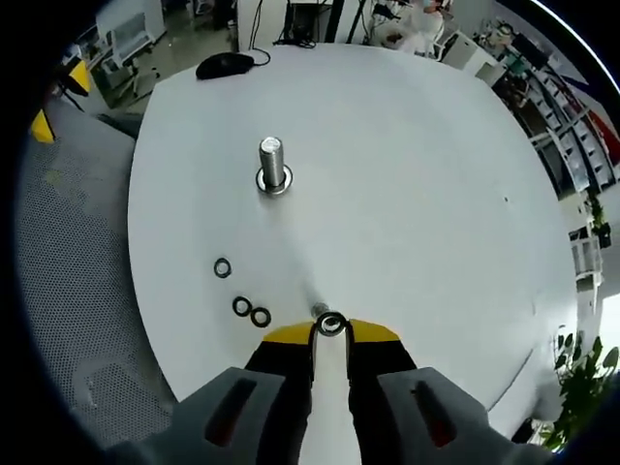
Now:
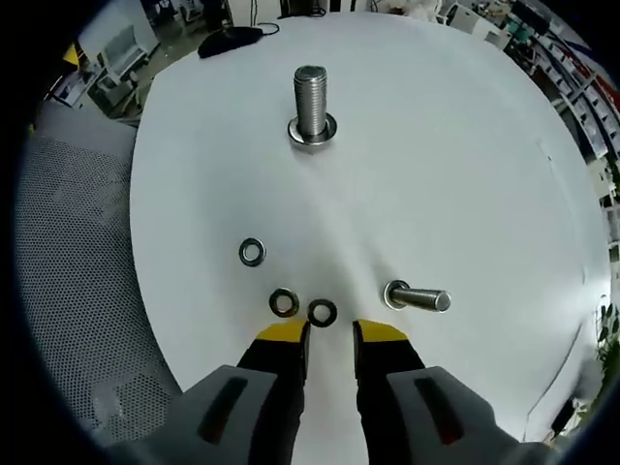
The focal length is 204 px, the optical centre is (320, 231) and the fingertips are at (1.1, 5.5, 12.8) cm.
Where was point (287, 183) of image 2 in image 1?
[251, 220]
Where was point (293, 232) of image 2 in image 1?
[253, 257]
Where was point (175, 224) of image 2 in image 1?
[164, 241]
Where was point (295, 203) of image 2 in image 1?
[256, 236]
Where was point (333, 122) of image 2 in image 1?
[292, 174]
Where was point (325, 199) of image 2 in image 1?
[278, 234]
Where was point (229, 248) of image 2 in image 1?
[205, 264]
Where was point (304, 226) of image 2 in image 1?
[261, 253]
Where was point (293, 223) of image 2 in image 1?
[253, 250]
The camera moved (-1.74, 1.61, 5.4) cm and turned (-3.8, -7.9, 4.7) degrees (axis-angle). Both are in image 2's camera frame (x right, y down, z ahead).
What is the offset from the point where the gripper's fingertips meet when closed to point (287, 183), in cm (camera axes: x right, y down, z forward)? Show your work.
Same point in image 1: (251, 220)
Lens distortion: too large to triangulate
Estimated depth ~ 15.1 cm
Right of the camera ~ -2.6 cm
Down from the camera ~ -3.6 cm
From the fingertips = (right, down, depth) - fingertips = (-2.6, -3.6, 15.1) - (1.1, 5.5, 12.8) = (-3.7, -9.1, 2.3) cm
Is that point where the fingertips would close? no
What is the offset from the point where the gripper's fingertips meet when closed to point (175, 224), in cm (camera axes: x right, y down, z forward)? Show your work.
Same point in image 1: (164, 241)
Lens distortion: too large to triangulate
Estimated depth ~ 14.3 cm
Right of the camera ~ -12.5 cm
Down from the camera ~ -0.6 cm
From the fingertips = (right, down, depth) - fingertips = (-12.5, -0.6, 14.3) - (1.1, 5.5, 12.8) = (-13.6, -6.1, 1.5) cm
Is that point where the fingertips would close? no
